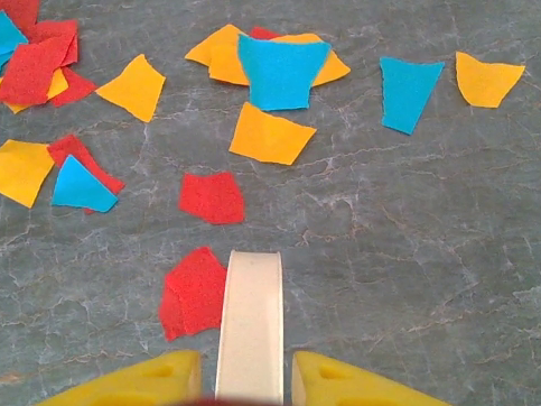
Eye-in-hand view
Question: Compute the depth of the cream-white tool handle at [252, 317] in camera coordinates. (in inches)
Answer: 6.2 inches

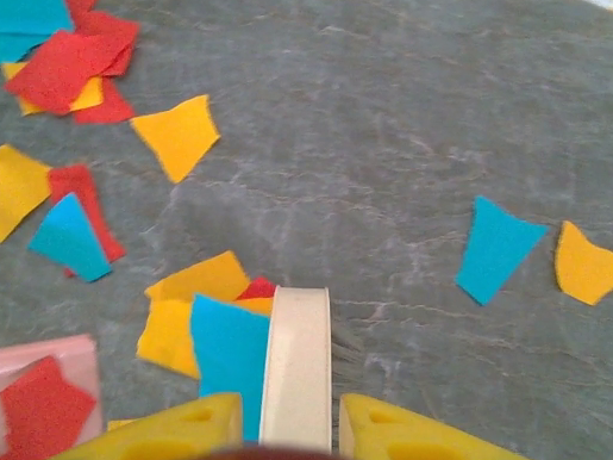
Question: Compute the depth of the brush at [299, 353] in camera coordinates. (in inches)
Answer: 6.3 inches

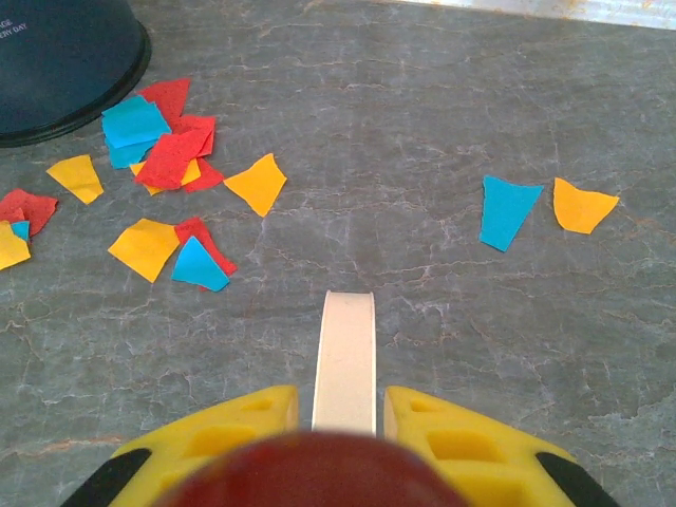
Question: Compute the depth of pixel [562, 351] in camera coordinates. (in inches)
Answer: 10.9 inches

